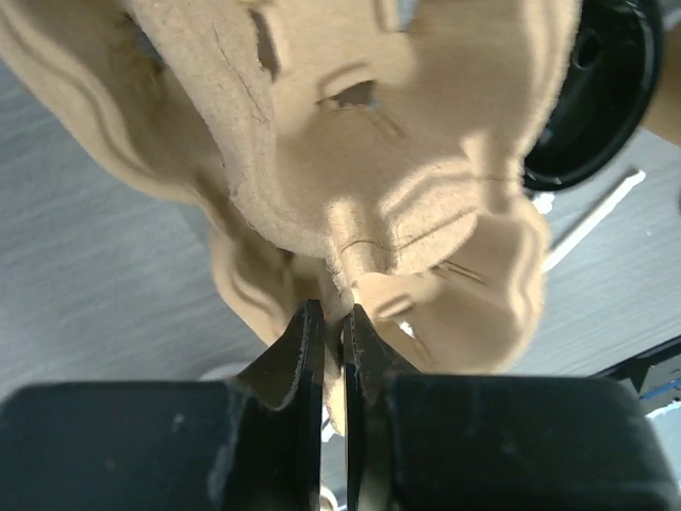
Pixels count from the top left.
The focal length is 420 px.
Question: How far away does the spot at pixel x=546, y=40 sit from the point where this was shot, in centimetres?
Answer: 11

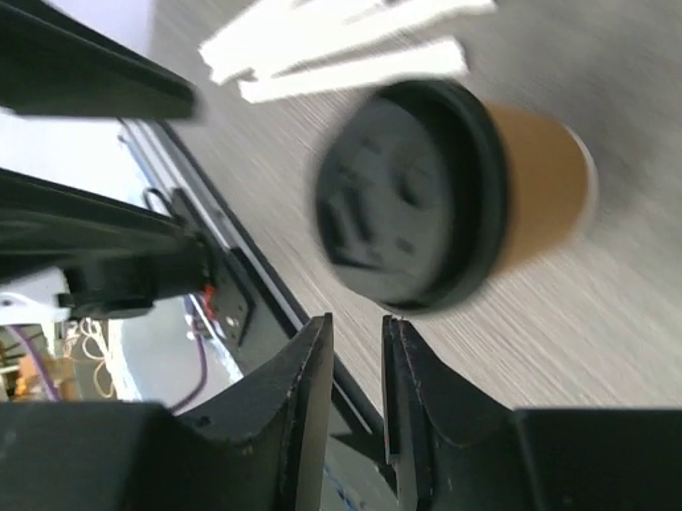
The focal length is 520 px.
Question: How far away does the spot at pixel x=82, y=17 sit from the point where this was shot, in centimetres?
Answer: 64

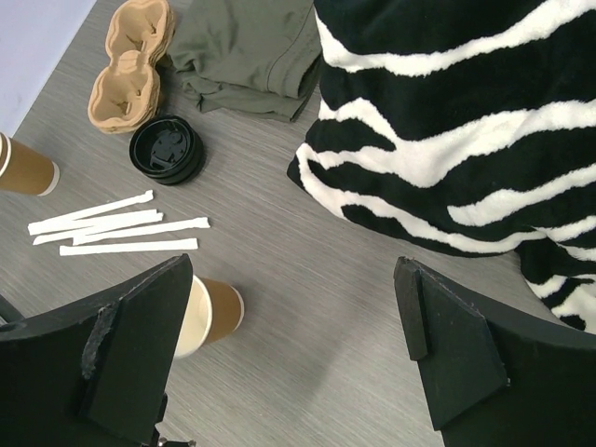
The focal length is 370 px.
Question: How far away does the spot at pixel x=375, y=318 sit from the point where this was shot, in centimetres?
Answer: 41

